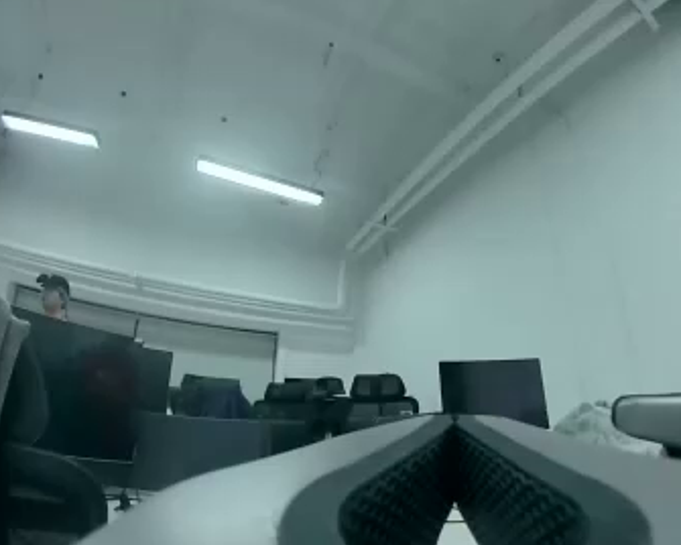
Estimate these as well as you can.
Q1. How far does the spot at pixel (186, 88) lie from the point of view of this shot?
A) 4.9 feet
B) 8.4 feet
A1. B)

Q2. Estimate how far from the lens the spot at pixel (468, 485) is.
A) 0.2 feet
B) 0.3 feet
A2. B)

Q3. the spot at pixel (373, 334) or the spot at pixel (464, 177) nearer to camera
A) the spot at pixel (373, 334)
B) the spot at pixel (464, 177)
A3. B)

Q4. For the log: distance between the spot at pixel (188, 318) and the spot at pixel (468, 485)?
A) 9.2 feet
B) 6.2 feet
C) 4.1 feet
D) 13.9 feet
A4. D)

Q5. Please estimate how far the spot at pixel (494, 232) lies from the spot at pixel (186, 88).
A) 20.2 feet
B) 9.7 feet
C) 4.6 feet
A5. B)

